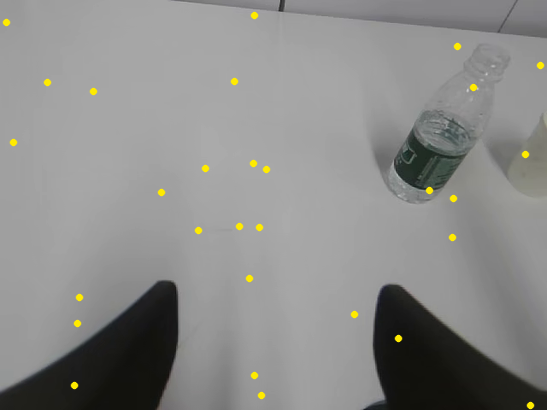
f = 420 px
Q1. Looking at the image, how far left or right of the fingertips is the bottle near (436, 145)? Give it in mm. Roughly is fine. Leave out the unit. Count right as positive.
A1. +139

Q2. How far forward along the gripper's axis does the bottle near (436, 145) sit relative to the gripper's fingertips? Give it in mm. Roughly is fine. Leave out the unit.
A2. 260

